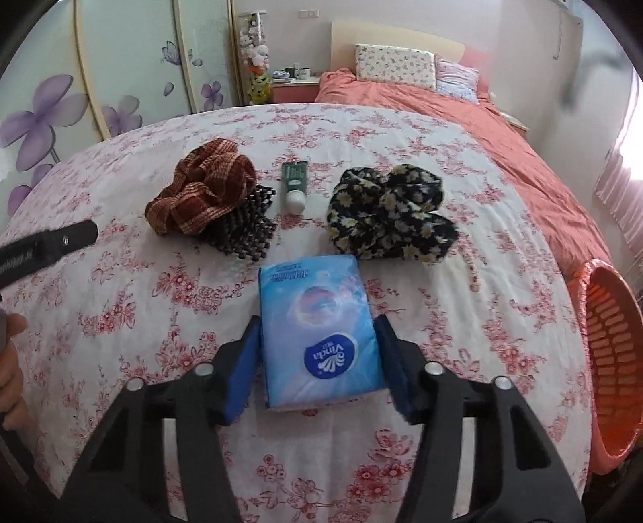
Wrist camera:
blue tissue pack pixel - 317,322
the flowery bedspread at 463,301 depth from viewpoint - 13.4 centimeters
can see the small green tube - Y
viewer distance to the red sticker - Red sticker not visible
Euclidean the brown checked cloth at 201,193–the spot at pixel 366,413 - 15.2 centimeters
